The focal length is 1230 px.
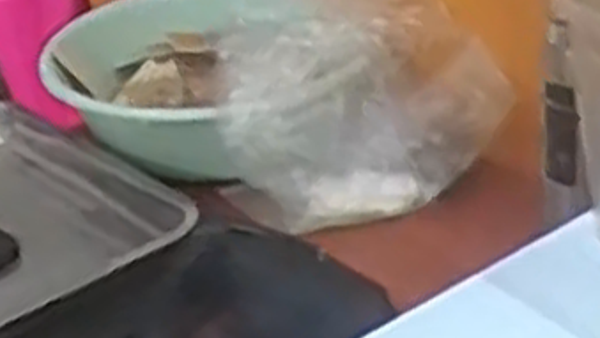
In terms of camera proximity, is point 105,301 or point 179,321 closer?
point 179,321

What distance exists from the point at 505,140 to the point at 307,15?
20.1 cm

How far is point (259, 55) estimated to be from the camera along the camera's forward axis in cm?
102.3

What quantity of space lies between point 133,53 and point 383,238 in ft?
1.045

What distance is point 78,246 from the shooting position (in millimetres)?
1015

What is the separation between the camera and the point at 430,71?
1.054m

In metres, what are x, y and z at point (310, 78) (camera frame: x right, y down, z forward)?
(0.009, -0.077, 1.046)

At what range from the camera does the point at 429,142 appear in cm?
106.4

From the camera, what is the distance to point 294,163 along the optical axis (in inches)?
41.40

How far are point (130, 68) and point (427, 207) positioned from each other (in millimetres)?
343

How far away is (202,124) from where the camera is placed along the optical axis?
1.065 meters

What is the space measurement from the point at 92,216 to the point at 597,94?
48.3 cm

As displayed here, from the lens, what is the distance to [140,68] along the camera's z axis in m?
1.190

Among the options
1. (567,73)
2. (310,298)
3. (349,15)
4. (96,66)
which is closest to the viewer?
(310,298)

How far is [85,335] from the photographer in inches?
36.38

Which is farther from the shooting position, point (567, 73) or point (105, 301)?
point (105, 301)

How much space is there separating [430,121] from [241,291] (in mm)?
342

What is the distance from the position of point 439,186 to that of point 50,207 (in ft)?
1.169

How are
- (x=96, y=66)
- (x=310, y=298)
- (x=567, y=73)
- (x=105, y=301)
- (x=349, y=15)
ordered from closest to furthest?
(x=310, y=298)
(x=567, y=73)
(x=105, y=301)
(x=349, y=15)
(x=96, y=66)

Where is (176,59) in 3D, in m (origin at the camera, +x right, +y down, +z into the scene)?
(-0.118, -0.104, 1.186)

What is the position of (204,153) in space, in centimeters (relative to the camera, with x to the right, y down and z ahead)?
(-8.4, -1.4, 109.4)

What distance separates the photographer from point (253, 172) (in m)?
1.045

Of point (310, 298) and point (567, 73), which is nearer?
point (310, 298)
